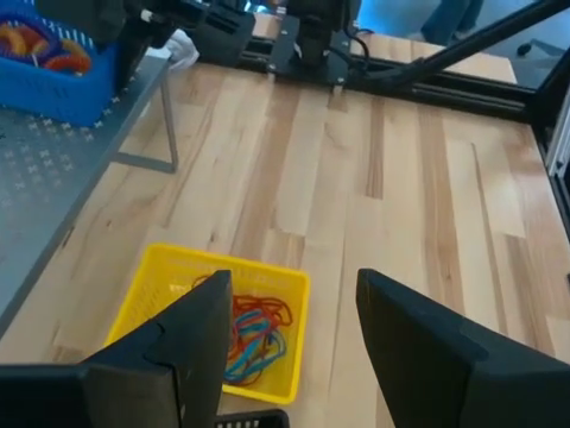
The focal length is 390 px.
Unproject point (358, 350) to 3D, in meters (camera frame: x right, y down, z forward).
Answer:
(0.070, 0.132, 0.374)

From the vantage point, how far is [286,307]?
365 mm

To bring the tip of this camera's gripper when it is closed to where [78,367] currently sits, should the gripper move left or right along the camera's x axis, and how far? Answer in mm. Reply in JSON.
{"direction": "left", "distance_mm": 23}

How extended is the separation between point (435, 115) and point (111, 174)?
0.485m

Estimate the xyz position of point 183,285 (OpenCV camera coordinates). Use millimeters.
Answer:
(-104, 73, 387)

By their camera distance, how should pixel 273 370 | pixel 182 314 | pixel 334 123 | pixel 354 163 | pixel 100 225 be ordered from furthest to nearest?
pixel 334 123 → pixel 354 163 → pixel 100 225 → pixel 273 370 → pixel 182 314

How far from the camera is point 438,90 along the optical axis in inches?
24.65

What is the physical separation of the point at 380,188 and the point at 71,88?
37.2cm

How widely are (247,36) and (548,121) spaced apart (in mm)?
549

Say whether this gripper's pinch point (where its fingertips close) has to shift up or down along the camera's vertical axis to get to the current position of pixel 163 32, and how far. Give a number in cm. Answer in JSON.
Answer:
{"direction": "up", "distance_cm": 15.0}

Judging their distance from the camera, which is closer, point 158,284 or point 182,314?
point 182,314

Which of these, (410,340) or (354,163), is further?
(354,163)

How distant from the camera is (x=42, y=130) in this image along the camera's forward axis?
0.938 feet

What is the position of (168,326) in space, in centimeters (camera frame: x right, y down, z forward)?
(-2.1, 2.1, 6.9)

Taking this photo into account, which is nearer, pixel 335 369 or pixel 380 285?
pixel 380 285

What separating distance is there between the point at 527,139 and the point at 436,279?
12.77 inches

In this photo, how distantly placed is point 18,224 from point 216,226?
0.224 metres

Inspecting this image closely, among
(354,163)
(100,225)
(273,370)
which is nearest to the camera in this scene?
(273,370)

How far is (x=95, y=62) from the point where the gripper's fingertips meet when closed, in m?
0.242

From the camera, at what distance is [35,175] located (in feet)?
0.854

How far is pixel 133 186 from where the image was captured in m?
0.460

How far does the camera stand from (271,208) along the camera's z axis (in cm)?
46.5

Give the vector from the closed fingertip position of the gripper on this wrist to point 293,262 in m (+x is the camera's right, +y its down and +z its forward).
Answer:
(0.005, 0.033, 0.315)

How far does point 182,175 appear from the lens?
48.0cm

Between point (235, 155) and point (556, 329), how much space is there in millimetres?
415

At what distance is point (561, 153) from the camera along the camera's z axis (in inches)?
22.04

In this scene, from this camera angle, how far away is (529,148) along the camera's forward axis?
0.591 m
